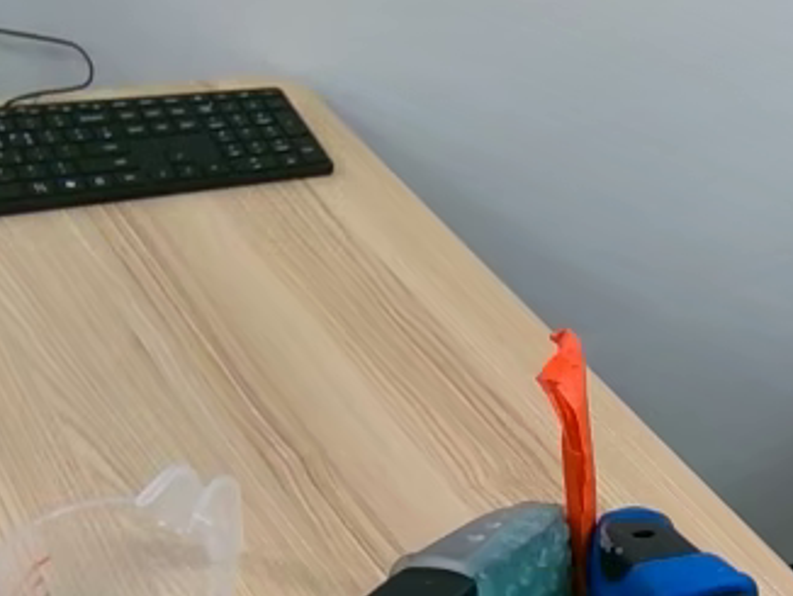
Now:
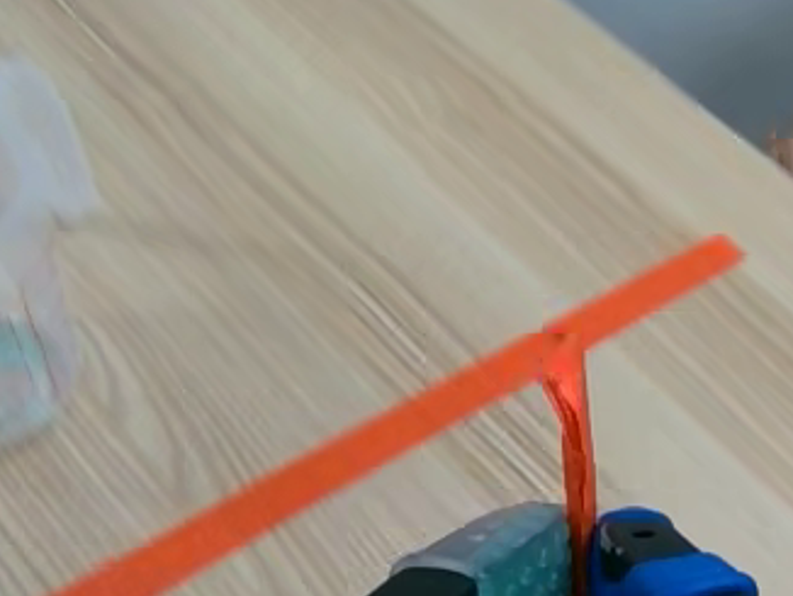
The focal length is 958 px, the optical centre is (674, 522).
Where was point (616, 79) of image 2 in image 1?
[641, 454]
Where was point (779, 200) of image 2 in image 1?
[757, 566]
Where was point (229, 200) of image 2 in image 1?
[338, 546]
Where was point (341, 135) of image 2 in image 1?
[427, 494]
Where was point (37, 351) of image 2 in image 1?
out of view
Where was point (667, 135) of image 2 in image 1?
[675, 505]
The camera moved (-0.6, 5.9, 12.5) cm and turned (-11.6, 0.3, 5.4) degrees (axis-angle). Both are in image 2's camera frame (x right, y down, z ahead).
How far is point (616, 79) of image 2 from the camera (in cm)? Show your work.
Same point in image 1: (641, 454)
Lens distortion: small
Without the rotation = (641, 454) rotated by (11.6, -0.3, -5.4) degrees = (619, 258)
Disparity in y = 258 - 79 = 179 px
Pixels from centre = 258 - 522 = -264 px
Depth = (focal length * move down - pixels from centre * move ahead) / disparity = (958 * 5.9 - (-264) * 12.5) / 179 = (5652.2 - (-3300)) / 179 = 8952.2 / 179 = 50.0 cm
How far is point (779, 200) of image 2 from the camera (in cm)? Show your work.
Same point in image 1: (757, 566)
Lens distortion: small
Without the rotation = (757, 566) rotated by (11.6, -0.3, -5.4) degrees = (747, 363)
Disparity in y = 363 - 200 = 163 px
Pixels from centre = 363 - 522 = -159 px
Depth = (focal length * move down - pixels from centre * move ahead) / disparity = (958 * 5.9 - (-159) * 12.5) / 163 = (5652.2 - (-1987.5)) / 163 = 7639.7 / 163 = 46.9 cm
